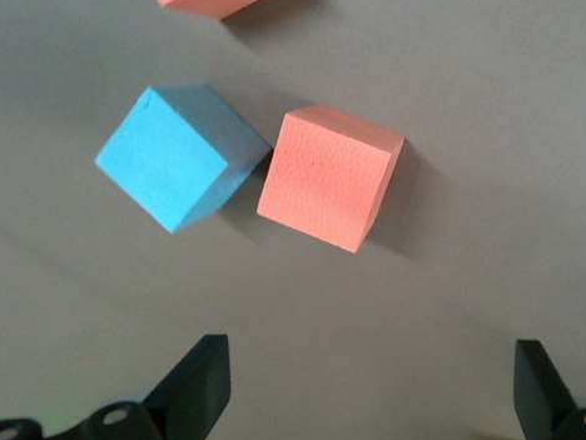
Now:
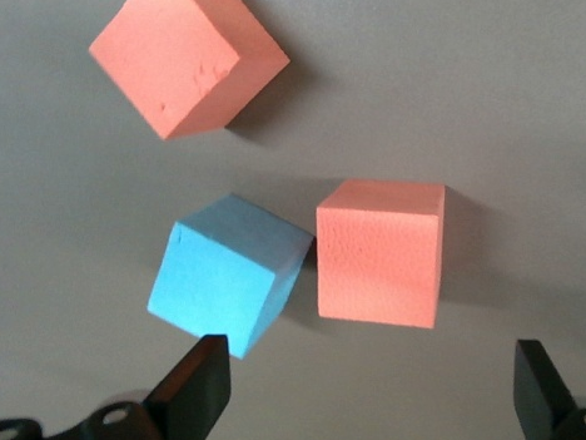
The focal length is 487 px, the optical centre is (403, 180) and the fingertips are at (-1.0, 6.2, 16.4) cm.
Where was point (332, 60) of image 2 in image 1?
out of view
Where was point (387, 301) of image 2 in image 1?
[322, 217]
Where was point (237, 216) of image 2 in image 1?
[207, 104]
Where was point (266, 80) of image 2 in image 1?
out of view
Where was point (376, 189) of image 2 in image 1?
[342, 119]
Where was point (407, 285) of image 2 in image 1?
[344, 207]
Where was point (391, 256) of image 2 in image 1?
[338, 177]
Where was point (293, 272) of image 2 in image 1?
[243, 173]
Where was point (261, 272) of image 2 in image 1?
[214, 157]
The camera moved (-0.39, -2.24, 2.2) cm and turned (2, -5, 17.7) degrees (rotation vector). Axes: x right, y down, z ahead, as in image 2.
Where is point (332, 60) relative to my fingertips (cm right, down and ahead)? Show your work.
In image 1: out of view, so can't triangulate
Depth ~ 28.1 cm
Right of the camera = (x - centre x) * depth / focal length = (332 - 403) * 28.1 / 487 = -4.1 cm
Down from the camera = (y - centre y) * depth / focal length = (60 - 180) * 28.1 / 487 = -6.9 cm
Offset = (right, down, depth) - fingertips = (-4.1, -6.9, 28.1) - (-1.0, 6.2, 16.4) = (-3.1, -13.1, 11.7) cm
Between the fingers? no
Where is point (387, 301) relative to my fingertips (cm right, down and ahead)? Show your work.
In image 1: (322, 217)
Lens distortion: small
With the camera's turn undone = (322, 217) rotated by (-2, 5, -17.7) degrees = (382, 250)
Shift in y = 250 - 301 = -51 px
Pixels from centre = 250 - 180 = 70 px
Depth = (focal length * move down - pixels from centre * move ahead) / shift = (487 * (-2.24) - 70 * 2.2) / (-51) = (-1090.88 - 154) / (-51) = -1244.88 / (-51) = 24.4 cm
Right of the camera = (x - centre x) * depth / focal length = (387 - 403) * 24.4 / 487 = -0.8 cm
Down from the camera = (y - centre y) * depth / focal length = (301 - 180) * 24.4 / 487 = 6.1 cm
Offset = (right, down, depth) - fingertips = (-0.8, 6.1, 24.4) - (-1.0, 6.2, 16.4) = (0.2, -0.1, 8.0) cm
Between the fingers? no
